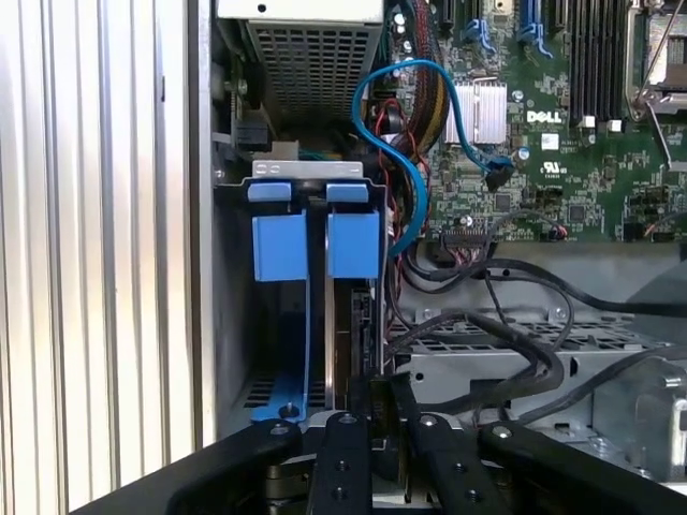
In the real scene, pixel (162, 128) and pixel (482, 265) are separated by 25.3 cm, point to point.
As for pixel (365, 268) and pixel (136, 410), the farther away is pixel (136, 410).
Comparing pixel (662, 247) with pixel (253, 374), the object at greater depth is pixel (662, 247).
